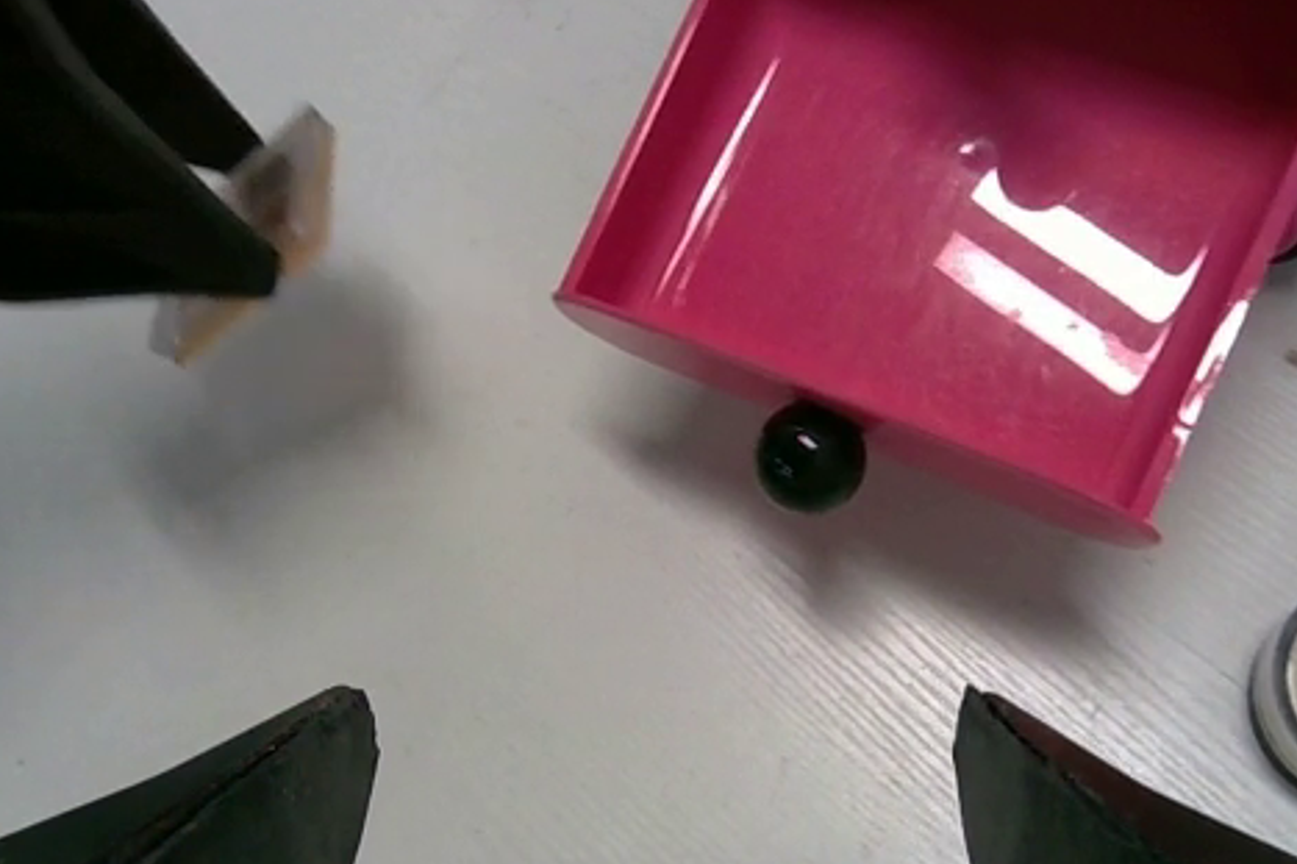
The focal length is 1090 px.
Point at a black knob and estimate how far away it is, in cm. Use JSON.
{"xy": [809, 451], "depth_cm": 28.3}
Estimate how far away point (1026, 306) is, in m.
0.294
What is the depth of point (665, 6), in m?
0.437
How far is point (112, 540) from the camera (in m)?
0.417
